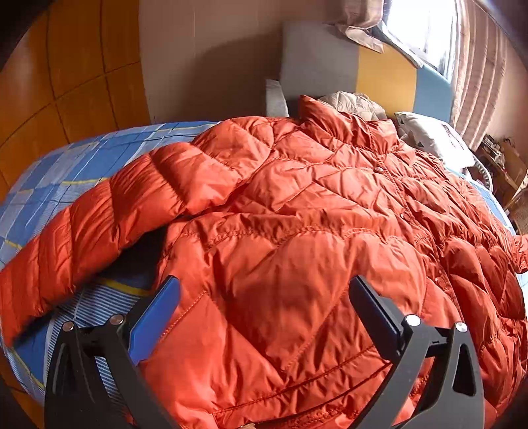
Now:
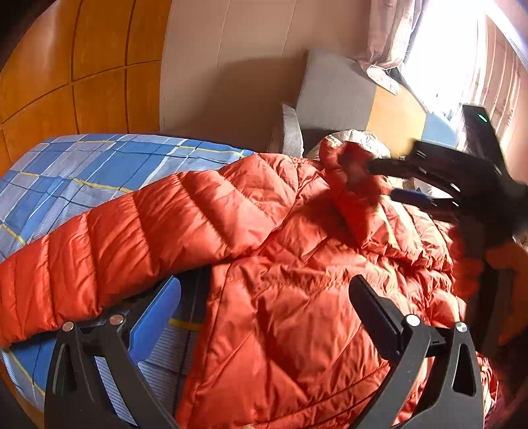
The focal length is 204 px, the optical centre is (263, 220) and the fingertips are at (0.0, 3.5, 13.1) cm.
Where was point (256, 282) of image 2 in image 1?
[211, 234]
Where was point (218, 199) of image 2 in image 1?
[179, 162]
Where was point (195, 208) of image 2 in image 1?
[157, 175]
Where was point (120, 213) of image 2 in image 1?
[95, 197]
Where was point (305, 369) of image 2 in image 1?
[275, 340]
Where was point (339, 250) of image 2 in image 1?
[319, 196]
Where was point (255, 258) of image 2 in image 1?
[218, 213]
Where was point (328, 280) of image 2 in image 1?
[300, 224]
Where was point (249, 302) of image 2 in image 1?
[202, 257]
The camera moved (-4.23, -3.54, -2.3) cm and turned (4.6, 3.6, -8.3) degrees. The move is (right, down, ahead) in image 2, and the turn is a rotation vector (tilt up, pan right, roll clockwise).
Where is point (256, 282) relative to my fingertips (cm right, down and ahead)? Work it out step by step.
In image 1: (211, 234)
Lens distortion: small
Corrected for the turn = (211, 234) rotated by (-4.6, -3.6, 8.3) degrees = (194, 242)
Disparity in x = 194 - 256 = -62 px
Pixels from centre = 194 - 263 = -69 px
Depth = (focal length · move right - pixels from centre · move ahead) / disparity = (204 · (-4.23) - (-69) · (-2.3)) / (-62) = (-862.92 - 158.7) / (-62) = -1021.62 / (-62) = 16.5 cm
Right of the camera ≈ -0.5 cm
Down from the camera ≈ 5.2 cm
From the fingertips = (right, down, depth) - fingertips = (-0.5, 5.2, 16.5) - (0.0, 3.5, 13.1) = (-0.5, 1.7, 3.4) cm
Between the fingers? no
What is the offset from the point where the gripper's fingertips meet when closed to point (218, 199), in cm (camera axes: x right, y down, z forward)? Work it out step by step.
In image 1: (179, 162)
Lens distortion: too large to triangulate
Depth by eye ≈ 21.8 cm
Right of the camera = (x - centre x) · depth / focal length = (218 - 263) · 21.8 / 204 = -4.8 cm
Down from the camera = (y - centre y) · depth / focal length = (199 - 220) · 21.8 / 204 = -2.2 cm
From the fingertips = (right, down, depth) - fingertips = (-4.8, -2.2, 21.8) - (0.0, 3.5, 13.1) = (-4.8, -5.7, 8.7) cm
Between the fingers? no
